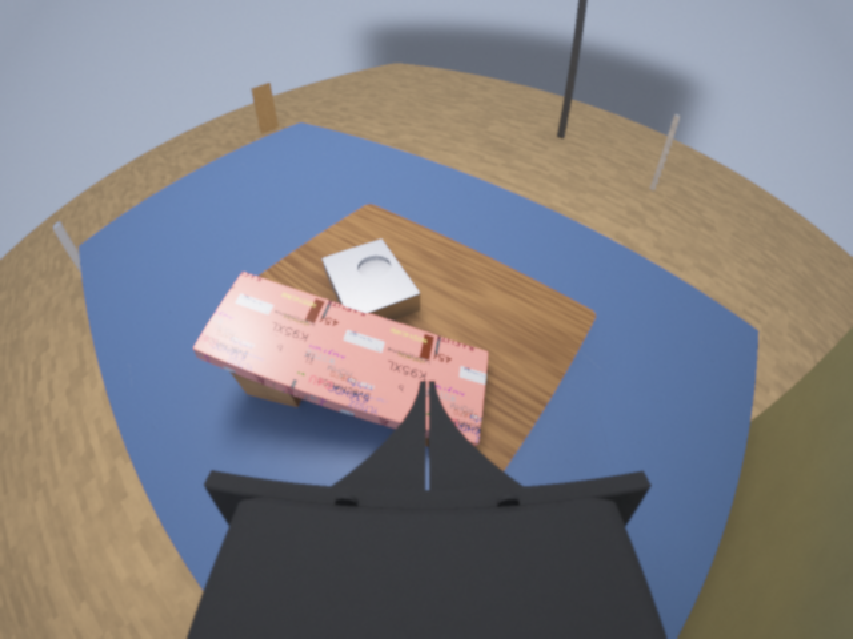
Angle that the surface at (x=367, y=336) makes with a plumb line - 74°
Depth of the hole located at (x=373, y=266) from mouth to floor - 6 millimetres
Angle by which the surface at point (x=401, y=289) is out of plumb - 90°
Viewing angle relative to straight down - 40°
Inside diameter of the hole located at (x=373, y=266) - 33 millimetres
